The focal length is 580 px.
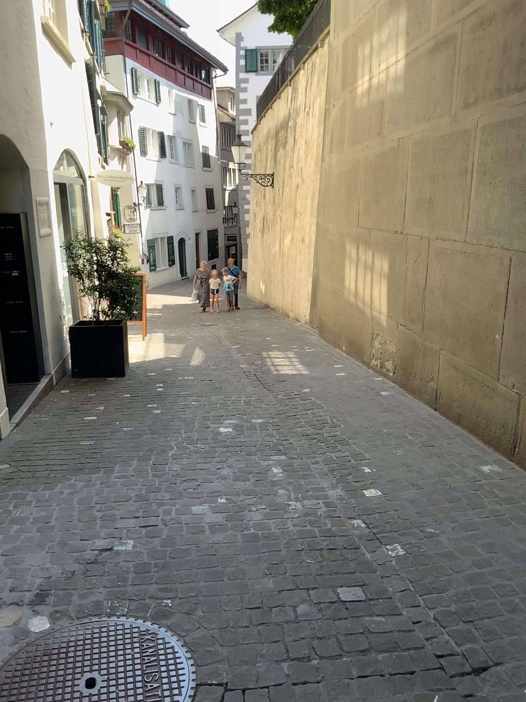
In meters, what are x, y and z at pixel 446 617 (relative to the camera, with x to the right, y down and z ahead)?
(0.75, 1.09, 2.38)

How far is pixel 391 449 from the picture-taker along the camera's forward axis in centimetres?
422

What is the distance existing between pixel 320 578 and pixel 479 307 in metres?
2.40

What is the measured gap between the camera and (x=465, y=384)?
4453 mm

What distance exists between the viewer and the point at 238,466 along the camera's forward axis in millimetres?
3953

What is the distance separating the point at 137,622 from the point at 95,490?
1313mm

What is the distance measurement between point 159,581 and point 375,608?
37.7 inches

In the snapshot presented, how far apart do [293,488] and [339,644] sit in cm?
141

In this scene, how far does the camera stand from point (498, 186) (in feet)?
12.6

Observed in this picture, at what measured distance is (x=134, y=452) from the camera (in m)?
4.18

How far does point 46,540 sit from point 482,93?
399cm

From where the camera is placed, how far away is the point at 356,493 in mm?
3523

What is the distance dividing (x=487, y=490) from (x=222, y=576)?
67.6 inches

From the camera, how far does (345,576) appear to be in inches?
105

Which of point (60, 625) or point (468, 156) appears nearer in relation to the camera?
point (60, 625)

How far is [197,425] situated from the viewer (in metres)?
4.81

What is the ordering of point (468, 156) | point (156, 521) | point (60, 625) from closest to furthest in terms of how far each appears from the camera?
point (60, 625) < point (156, 521) < point (468, 156)

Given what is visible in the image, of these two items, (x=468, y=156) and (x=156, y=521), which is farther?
(x=468, y=156)

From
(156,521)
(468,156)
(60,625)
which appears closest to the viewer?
(60,625)

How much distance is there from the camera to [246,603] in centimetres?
248

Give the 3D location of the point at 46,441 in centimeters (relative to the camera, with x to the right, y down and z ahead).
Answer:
(-164, 70, 439)

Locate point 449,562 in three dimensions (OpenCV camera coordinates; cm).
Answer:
(87, 101, 275)
